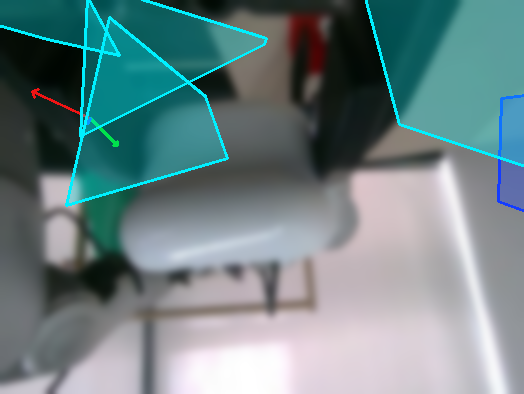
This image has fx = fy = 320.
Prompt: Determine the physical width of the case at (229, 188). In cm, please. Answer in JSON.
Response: {"value_cm": 4.7}

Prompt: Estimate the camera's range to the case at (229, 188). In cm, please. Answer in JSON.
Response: {"value_cm": 7.7}

